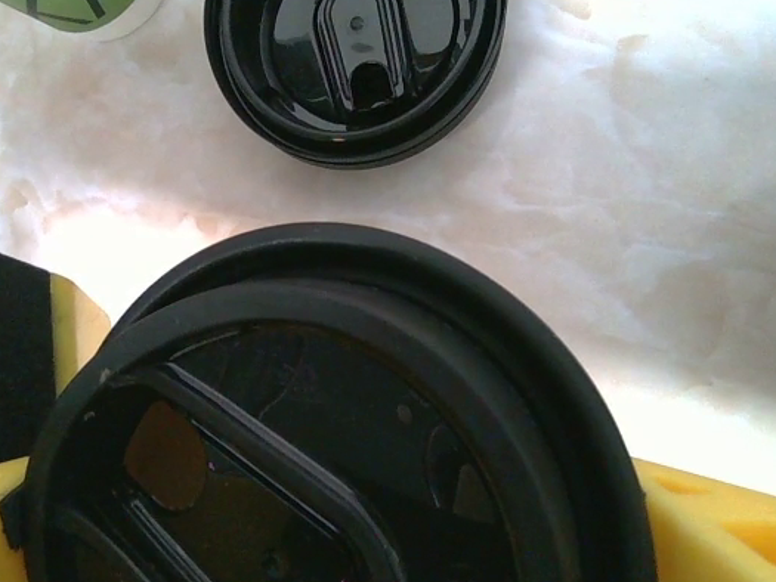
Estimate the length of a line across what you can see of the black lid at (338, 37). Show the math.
Actual size ≈ 8.8 cm
Opposite edges: (206, 37), (501, 37)
Apparent size = 501 − 206 = 295 px
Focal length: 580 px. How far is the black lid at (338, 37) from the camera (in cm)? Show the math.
Depth = focal length × actual size ÷ apparent size = 580 × 8.8 ÷ 295 = 17.3 cm
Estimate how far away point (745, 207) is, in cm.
16.0
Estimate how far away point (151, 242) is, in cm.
22.6
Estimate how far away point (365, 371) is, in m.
0.071
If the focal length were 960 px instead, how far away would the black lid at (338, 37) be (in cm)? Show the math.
Depth = focal length × actual size ÷ apparent size = 960 × 8.8 ÷ 295 = 28.6 cm
